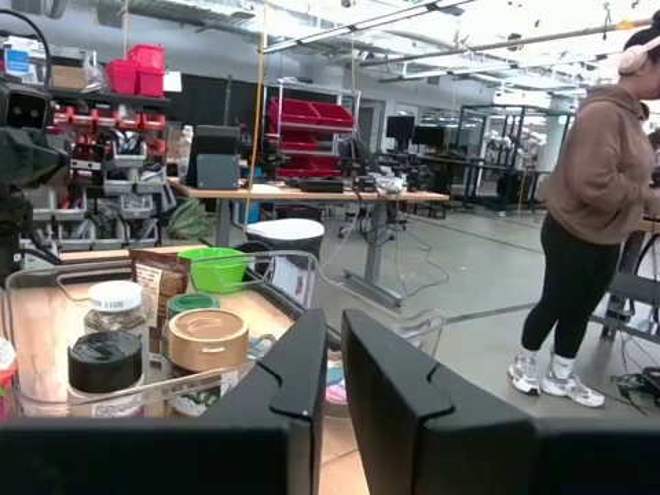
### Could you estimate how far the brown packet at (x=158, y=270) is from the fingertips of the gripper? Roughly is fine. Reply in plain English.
The brown packet at (x=158, y=270) is located 37cm from the end effector's fingertips.

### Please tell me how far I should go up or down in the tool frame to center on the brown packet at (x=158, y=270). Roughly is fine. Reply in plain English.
For the arm to point straight at the brown packet at (x=158, y=270), its up/down shift in the gripper frame is 12cm down.

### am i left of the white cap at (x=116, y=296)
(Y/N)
N

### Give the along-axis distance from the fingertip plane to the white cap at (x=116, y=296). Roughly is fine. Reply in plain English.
The fingertips would come level with the white cap at (x=116, y=296) after a forward move of 25cm.

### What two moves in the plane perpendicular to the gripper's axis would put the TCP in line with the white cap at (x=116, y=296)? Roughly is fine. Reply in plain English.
The alignment correction needed for the white cap at (x=116, y=296) in the end effector's frame is 16cm left and 12cm down.

